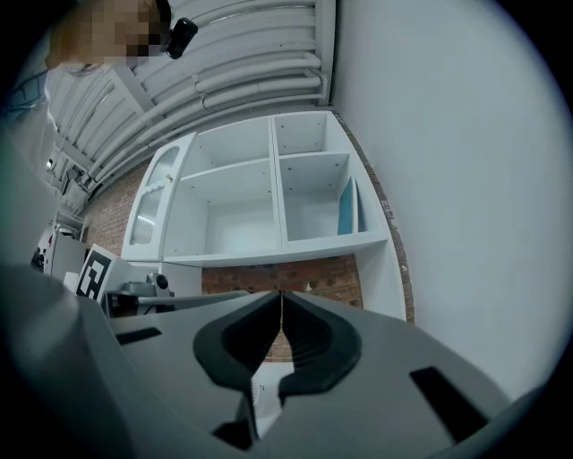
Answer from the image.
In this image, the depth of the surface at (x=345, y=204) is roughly 19 in.
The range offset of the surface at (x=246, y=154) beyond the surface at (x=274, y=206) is 15 in.
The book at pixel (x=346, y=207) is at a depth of 18 in.
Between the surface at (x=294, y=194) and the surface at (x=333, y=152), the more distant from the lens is the surface at (x=294, y=194).
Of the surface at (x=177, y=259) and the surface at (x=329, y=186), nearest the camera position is the surface at (x=177, y=259).
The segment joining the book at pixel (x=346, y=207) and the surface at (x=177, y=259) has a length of 23 in.
